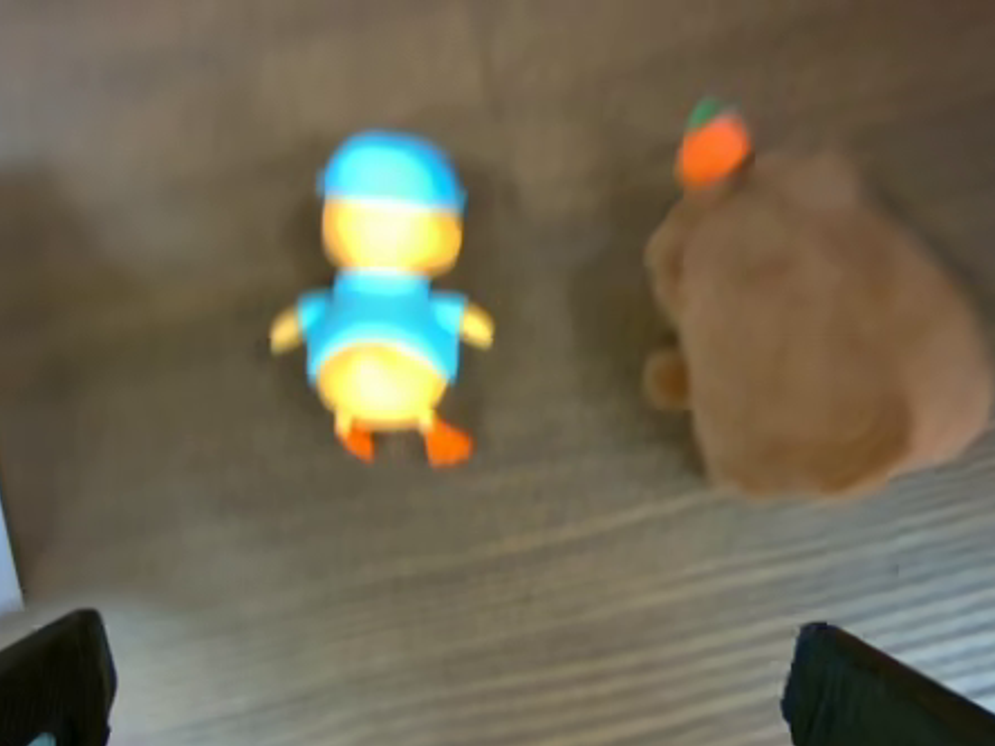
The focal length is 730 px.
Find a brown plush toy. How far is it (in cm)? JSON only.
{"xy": [828, 325], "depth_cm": 19.5}
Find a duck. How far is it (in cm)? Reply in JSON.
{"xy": [384, 296], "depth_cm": 25.3}
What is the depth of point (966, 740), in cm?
6.3
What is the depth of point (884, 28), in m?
0.285
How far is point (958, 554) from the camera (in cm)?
26.6
